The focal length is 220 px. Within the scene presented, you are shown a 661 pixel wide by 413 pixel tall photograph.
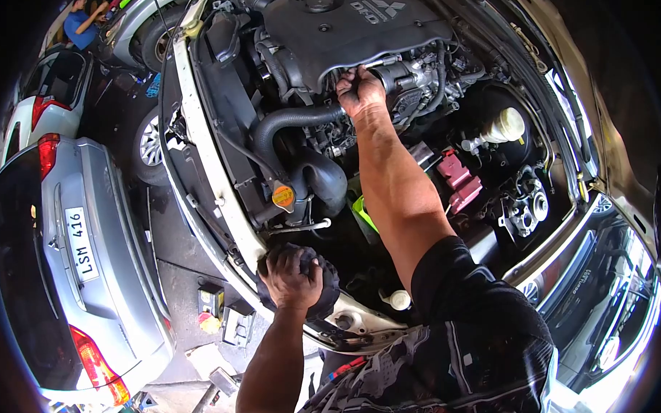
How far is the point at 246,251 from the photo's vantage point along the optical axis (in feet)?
1.505

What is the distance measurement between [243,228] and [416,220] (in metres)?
0.352

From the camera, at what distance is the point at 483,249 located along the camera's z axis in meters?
0.401

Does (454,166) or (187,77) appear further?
(187,77)

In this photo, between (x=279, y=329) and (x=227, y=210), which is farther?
(x=227, y=210)

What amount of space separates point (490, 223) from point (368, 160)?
347 millimetres

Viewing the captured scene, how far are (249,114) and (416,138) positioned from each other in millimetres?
725

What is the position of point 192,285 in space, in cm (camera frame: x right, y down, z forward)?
(-119.5, 67.2, 157.0)

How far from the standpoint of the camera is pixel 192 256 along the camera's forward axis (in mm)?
1594

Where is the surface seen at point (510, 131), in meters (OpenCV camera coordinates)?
(0.416, -0.180, 0.369)

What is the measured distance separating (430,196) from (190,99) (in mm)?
634

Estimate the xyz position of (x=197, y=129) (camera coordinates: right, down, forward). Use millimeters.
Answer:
(-344, -201, 478)

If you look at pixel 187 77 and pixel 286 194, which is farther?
pixel 187 77

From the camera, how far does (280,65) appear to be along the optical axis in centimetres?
44.2

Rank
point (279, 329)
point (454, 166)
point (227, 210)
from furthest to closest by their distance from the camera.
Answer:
point (227, 210), point (454, 166), point (279, 329)

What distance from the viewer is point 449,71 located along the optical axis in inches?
16.70

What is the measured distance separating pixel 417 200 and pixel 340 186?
9.92 inches

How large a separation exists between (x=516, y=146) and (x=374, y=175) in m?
0.498

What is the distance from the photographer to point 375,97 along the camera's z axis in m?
0.370

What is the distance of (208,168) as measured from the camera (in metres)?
0.469

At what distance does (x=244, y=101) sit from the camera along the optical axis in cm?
47.0

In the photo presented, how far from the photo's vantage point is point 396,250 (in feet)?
0.938

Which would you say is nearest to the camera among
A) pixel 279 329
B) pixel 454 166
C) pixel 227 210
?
pixel 279 329
